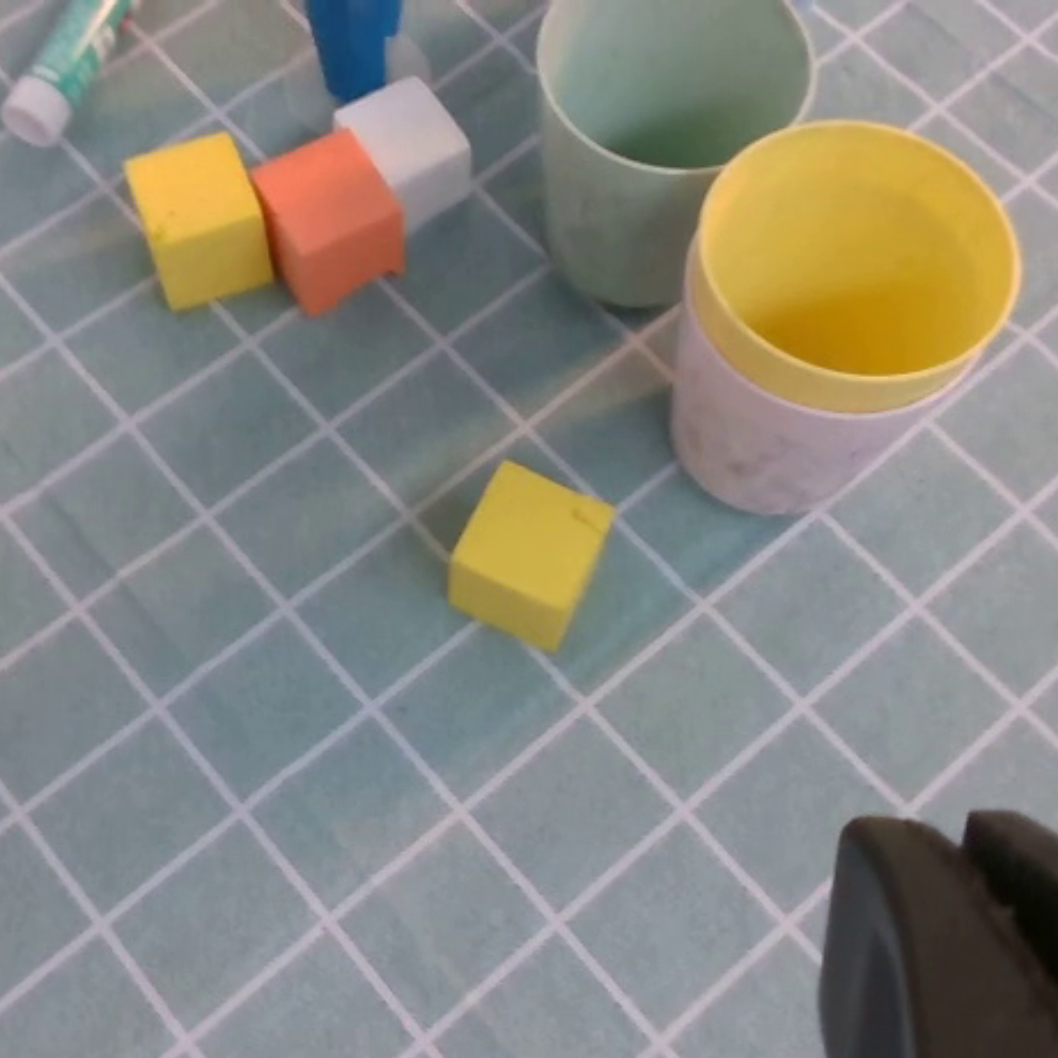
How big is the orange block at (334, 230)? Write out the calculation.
Real size ≈ 4.5 cm
Opposite edges: (294, 149), (361, 282)
Size in pixels = √((361 - 294)² + (282 - 149)²) = 149 px
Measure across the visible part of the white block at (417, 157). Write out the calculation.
Real size ≈ 4.2 cm
Opposite edges: (375, 94), (451, 206)
Size in pixels = √((451 - 375)² + (206 - 94)²) = 135 px
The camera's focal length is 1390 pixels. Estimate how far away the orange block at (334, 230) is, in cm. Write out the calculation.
Depth = focal length · real size / size in pixels = 1390 · 4.5 / 149 = 42.0 cm
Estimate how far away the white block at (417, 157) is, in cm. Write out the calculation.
Depth = focal length · real size / size in pixels = 1390 · 4.2 / 135 = 43.2 cm
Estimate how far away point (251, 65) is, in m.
0.489
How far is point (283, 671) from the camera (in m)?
0.404
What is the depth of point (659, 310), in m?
0.449
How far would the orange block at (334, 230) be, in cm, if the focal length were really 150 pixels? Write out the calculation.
Depth = focal length · real size / size in pixels = 150 · 4.5 / 149 = 4.5 cm
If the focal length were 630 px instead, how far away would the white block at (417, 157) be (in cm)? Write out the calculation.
Depth = focal length · real size / size in pixels = 630 · 4.2 / 135 = 19.6 cm
